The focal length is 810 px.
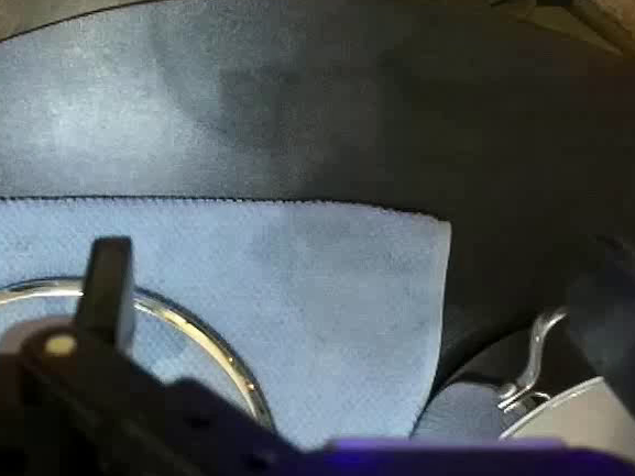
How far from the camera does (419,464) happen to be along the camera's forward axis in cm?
9.8

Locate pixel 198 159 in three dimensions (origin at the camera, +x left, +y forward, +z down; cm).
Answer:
(7.1, 47.2, -4.6)

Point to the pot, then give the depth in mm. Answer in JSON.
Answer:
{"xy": [586, 420], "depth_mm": 447}

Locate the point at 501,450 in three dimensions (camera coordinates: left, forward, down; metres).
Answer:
(-0.022, 0.103, 0.026)

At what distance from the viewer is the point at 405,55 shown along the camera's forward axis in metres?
0.474

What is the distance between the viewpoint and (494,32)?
477 mm

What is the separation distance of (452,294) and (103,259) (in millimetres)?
380

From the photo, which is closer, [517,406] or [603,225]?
[517,406]

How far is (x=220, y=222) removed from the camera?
47.7 centimetres

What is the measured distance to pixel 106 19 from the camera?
0.452 meters

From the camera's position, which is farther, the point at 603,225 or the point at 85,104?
the point at 603,225

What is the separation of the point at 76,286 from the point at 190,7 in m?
0.178

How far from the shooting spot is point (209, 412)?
94 millimetres

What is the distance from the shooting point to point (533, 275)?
50.4cm

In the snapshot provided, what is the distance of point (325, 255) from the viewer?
0.486 m

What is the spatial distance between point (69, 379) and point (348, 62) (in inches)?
15.30

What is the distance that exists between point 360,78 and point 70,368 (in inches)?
15.20

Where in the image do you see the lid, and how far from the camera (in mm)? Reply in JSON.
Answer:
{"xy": [206, 336], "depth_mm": 482}
